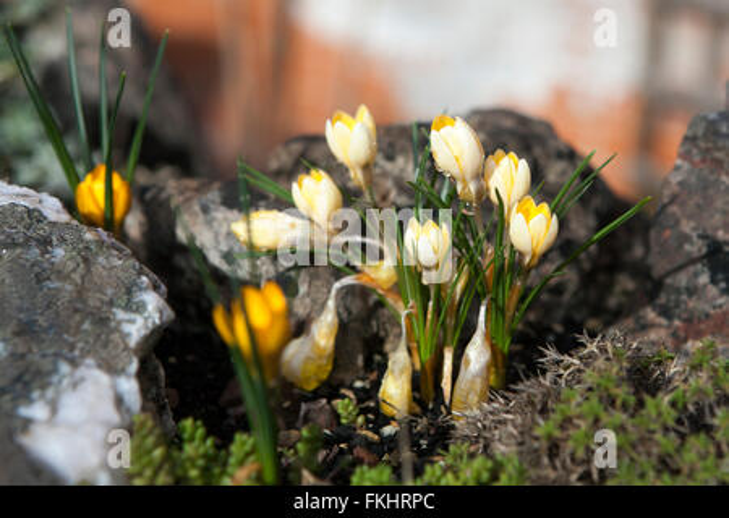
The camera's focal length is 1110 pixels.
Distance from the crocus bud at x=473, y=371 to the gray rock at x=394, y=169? 172 mm
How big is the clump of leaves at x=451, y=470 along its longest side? 78 mm
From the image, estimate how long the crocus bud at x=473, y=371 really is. 56 mm
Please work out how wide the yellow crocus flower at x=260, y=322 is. 31 mm
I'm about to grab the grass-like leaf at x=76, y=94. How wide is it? 5 mm
